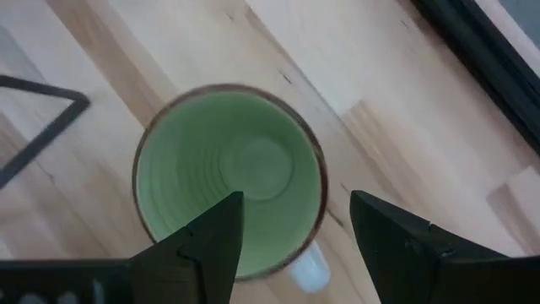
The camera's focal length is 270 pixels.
- Out of the spot at (447,182) and the spot at (232,208), which one is the farther away?
- The spot at (447,182).
- Check if the spot at (160,122) is closer to camera than the spot at (109,140).
- Yes.
- Tell me the distance from the viewpoint to the spot at (24,137). Answer in centimetres.
- Approximately 24.4 centimeters.
- Say the depth of the spot at (209,24). Answer in centimetres.
- Approximately 22.2 centimeters.
